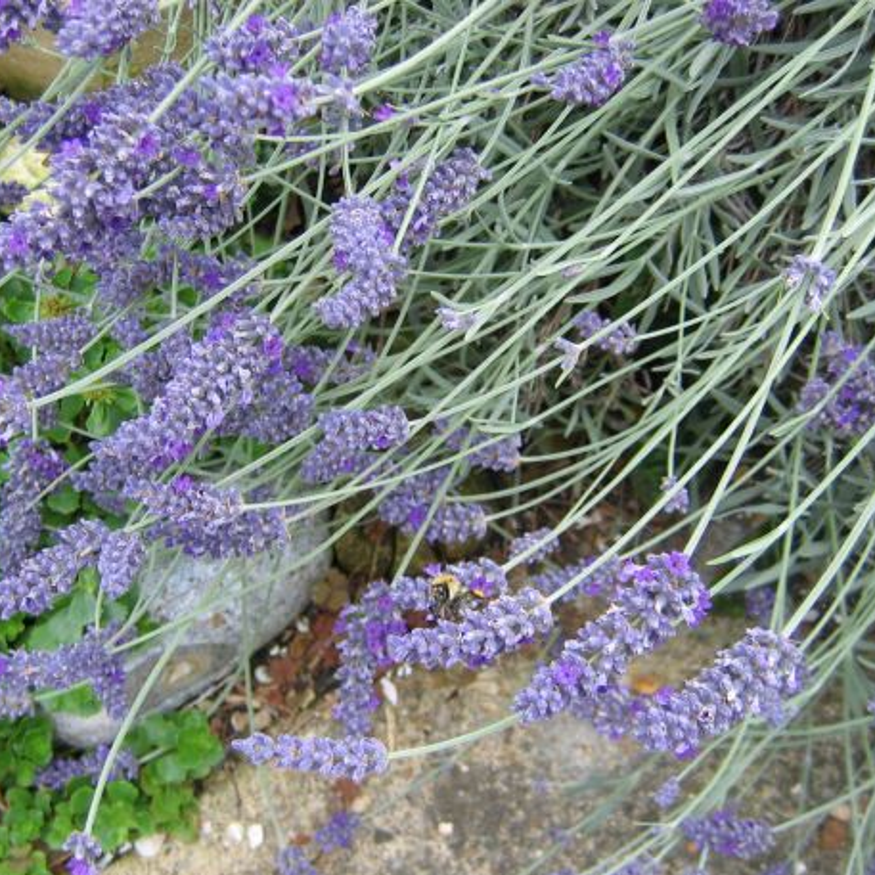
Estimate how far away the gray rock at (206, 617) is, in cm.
71.2
